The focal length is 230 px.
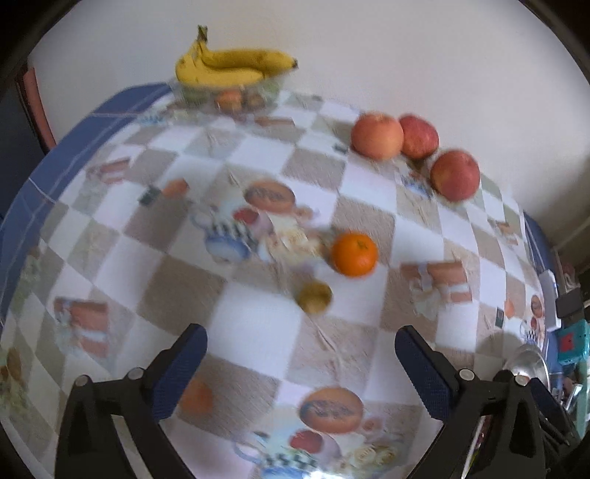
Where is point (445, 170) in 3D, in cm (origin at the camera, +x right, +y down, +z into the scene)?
(19.9, -12.1, 24.3)

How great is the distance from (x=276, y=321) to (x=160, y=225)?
0.144m

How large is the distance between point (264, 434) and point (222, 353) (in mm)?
71

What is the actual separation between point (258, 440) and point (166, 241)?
186 mm

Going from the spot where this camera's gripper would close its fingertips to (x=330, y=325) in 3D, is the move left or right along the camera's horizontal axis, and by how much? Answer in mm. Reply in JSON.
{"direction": "right", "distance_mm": 25}

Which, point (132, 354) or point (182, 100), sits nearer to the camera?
point (132, 354)

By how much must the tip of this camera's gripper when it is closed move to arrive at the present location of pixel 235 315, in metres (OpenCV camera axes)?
(-0.049, 0.009, 0.037)

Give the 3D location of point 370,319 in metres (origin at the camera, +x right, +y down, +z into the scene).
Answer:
(0.061, 0.051, 0.182)

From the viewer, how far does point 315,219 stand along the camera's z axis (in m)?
0.216

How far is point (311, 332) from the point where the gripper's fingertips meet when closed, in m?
0.047

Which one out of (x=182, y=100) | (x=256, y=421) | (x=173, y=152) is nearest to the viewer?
(x=256, y=421)

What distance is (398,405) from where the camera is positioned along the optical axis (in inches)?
5.92

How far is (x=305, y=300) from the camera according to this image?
16.5 cm

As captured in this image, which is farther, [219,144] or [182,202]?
[219,144]

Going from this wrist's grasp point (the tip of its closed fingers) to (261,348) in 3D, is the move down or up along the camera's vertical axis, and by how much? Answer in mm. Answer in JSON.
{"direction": "down", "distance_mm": 32}

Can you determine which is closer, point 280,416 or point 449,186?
point 280,416

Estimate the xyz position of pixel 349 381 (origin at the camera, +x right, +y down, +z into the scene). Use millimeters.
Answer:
(39, 96, 157)

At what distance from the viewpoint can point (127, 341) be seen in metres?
0.139

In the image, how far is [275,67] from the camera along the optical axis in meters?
0.239

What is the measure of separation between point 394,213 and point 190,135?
0.282m

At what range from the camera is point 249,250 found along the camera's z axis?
0.194 m

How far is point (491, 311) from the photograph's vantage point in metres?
0.200

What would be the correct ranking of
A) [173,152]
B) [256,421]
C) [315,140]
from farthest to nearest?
[315,140]
[173,152]
[256,421]

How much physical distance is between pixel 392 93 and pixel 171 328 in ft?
1.523

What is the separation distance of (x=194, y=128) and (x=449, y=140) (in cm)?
45.0

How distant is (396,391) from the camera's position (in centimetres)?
15.6

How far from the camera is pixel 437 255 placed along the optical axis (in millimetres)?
217
